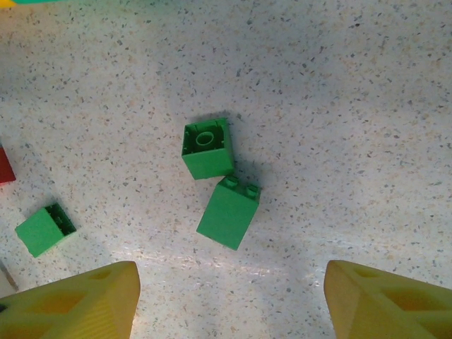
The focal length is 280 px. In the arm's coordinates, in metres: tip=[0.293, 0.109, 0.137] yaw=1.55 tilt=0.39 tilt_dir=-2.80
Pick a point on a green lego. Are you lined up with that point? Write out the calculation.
Green lego: at (233, 205)
Spot straight below the gripper: (250, 209)
Gap right in the image ~ -0.012 m
Gap up in the image ~ 0.003 m
Image right, in the arm's axes = (cos(yaw), sin(yaw)) = (cos(1.55), sin(1.55)) = (0.021, 1.000)
Image up, in the arm's axes = (-sin(yaw), cos(yaw)) = (-1.000, 0.021)
Move = gap right * image right + gap up * image up = -0.012 * (0.021, 1.000) + 0.003 * (-1.000, 0.021) = (-0.003, -0.012) m
Goal = tip + move = (0.293, 0.109) + (-0.003, -0.012) = (0.290, 0.097) m
Length of the move = sqrt((-0.003)**2 + (-0.012)**2) = 0.012 m
Lined up (within 0.02 m)? 0.012 < 0.02, so yes
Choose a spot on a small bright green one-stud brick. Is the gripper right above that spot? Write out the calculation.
Small bright green one-stud brick: at (49, 225)
Spot straight below the gripper: (250, 209)
Gap right in the image ~ -0.172 m
Gap up in the image ~ -0.023 m
Image right, in the arm's axes = (cos(yaw), sin(yaw)) = (cos(1.55), sin(1.55)) = (0.021, 1.000)
Image up, in the arm's axes = (-sin(yaw), cos(yaw)) = (-1.000, 0.021)
Move = gap right * image right + gap up * image up = -0.172 * (0.021, 1.000) + (-0.023) * (-1.000, 0.021) = (0.019, -0.172) m
Goal = tip + move = (0.293, 0.109) + (0.019, -0.172) = (0.312, -0.063) m
Length of the move = sqrt(0.019**2 + (-0.172)**2) = 0.173 m
Lined up (within 0.02 m)? 0.173 >= 0.02, so no
